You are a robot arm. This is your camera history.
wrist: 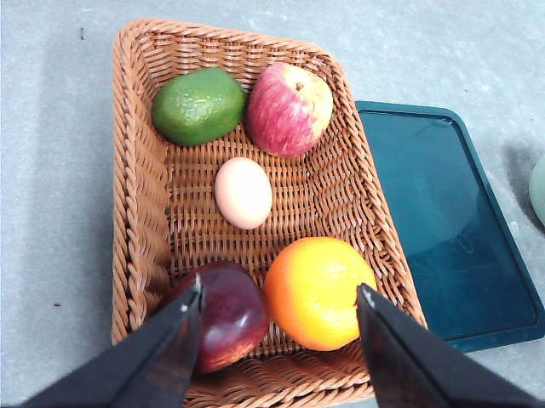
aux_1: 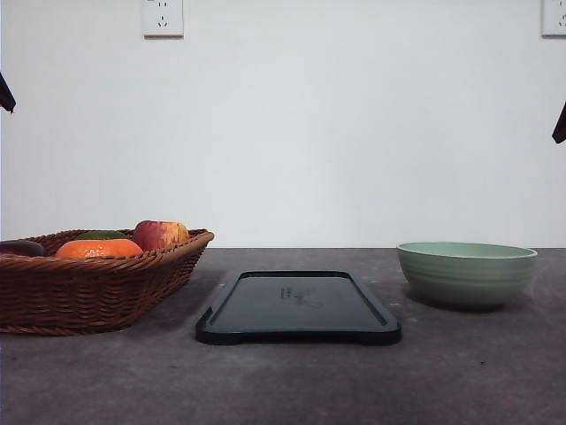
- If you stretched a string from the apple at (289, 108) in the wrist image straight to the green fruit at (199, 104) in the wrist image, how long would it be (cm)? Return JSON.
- {"result_cm": 6.9}
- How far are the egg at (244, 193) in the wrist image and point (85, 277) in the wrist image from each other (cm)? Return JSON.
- {"result_cm": 12.6}
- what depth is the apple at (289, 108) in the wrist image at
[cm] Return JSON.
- {"result_cm": 30.3}
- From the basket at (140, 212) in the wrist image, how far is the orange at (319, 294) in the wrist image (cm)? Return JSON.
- {"result_cm": 12.5}
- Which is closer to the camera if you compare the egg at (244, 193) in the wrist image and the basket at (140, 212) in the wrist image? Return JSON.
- {"result": "basket"}
